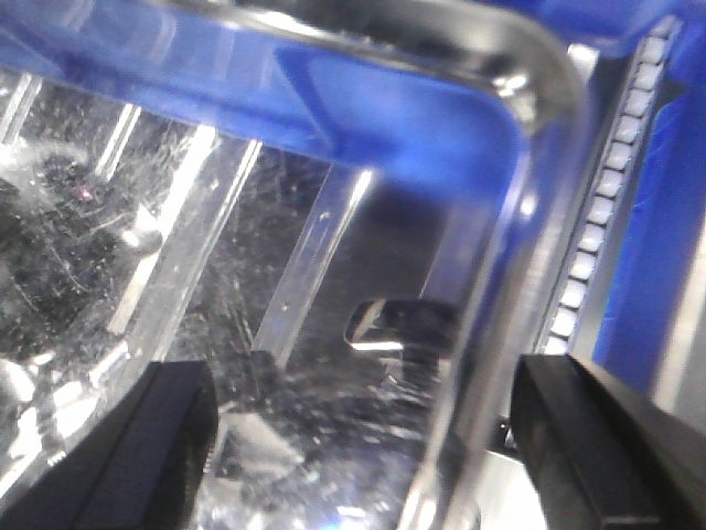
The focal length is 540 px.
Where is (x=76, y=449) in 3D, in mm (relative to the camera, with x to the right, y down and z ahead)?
(-43, 31, 85)

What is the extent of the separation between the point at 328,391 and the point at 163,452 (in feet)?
0.423

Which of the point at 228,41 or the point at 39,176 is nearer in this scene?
the point at 228,41

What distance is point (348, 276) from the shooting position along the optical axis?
8.64 inches

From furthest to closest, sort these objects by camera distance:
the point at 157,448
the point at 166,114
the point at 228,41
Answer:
1. the point at 166,114
2. the point at 228,41
3. the point at 157,448

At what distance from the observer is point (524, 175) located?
18.2 centimetres

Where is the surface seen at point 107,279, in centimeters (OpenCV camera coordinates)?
(-10.2, 1.4, 22.8)

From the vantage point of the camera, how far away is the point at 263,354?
21.7cm

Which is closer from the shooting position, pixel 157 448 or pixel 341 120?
pixel 157 448

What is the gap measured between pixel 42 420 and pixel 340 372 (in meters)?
0.122

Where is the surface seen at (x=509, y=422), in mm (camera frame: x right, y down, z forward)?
(35, 40, 125)

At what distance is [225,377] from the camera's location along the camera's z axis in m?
0.216

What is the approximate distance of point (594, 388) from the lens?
10.1 cm

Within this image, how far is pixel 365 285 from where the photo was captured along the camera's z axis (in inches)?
8.60

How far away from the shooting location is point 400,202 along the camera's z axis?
220mm

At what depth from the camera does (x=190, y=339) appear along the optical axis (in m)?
0.221

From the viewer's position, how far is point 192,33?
0.181 metres

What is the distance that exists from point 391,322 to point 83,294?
127 millimetres

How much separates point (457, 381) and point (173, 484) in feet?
0.406

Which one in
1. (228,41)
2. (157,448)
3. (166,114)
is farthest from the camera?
(166,114)

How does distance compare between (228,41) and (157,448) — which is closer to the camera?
(157,448)

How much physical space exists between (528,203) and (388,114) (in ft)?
0.196

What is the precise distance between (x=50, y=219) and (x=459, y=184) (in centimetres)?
17.0
